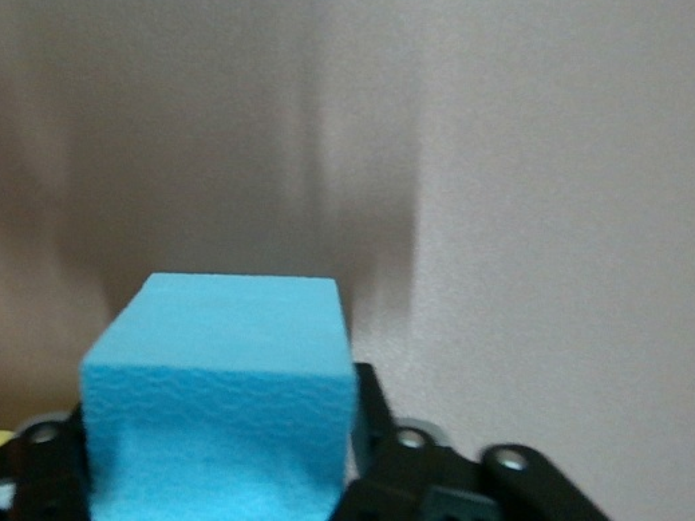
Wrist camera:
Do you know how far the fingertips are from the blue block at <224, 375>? Roughly 0.061 metres.
